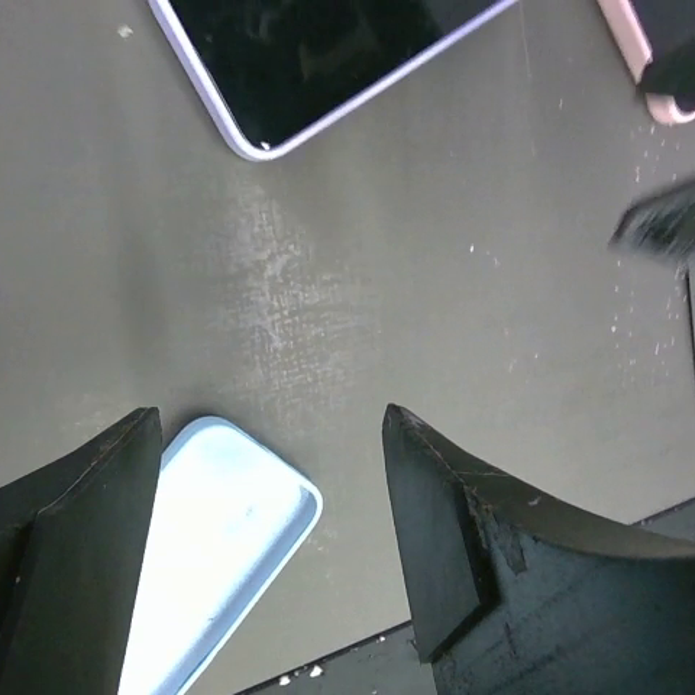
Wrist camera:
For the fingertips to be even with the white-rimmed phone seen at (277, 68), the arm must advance 119 mm.
